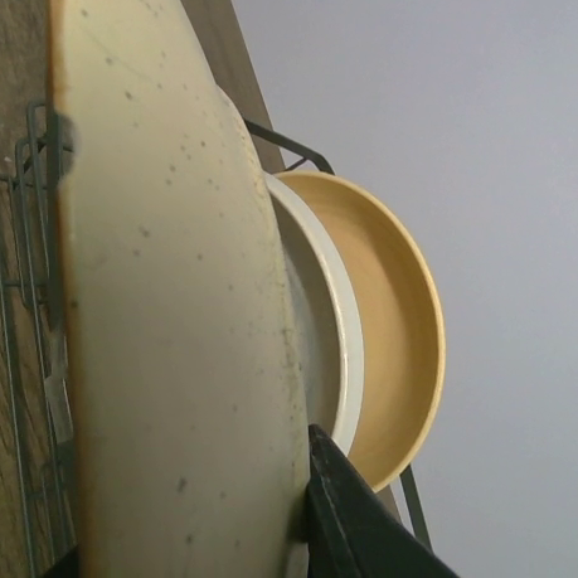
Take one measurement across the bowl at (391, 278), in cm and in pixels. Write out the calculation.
True size ≈ 14.7 cm
Edge pixels: (345, 180), (413, 456)
Size in pixels = √((413 − 345)² + (456 − 180)²) = 284 px
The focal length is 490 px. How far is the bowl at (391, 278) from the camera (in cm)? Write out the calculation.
Distance = focal length × true size / size in pixels = 490 × 14.7 / 284 = 25.4 cm
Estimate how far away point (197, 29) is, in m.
0.527
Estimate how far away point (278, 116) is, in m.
0.595
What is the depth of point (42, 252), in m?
0.298
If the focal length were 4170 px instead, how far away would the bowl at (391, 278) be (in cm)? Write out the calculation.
Distance = focal length × true size / size in pixels = 4170 × 14.7 / 284 = 215.8 cm
